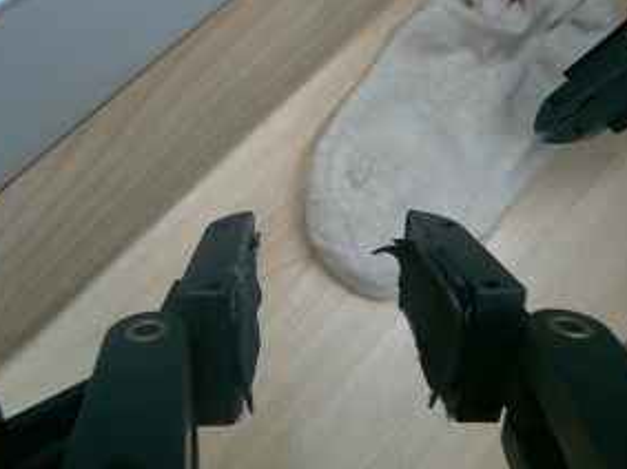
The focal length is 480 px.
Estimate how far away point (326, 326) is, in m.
0.183
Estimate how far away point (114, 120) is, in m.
0.178
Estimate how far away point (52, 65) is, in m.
0.129
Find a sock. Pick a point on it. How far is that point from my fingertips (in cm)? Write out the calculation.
Where the fingertips would meet: pixel (318, 238), depth ≈ 10.8 cm
Sock: pixel (426, 136), depth ≈ 20.2 cm
Forward = object depth − fingertip depth = 20.2 − 10.8 = 9.4 cm
Right of the fingertips ≈ 5.0 cm
Down from the fingertips ≈ -4.7 cm
Straight-line distance = √(forward² + right² + down²) = √(9.4² + 5.0² + (-4.7)²) = 11.6 cm
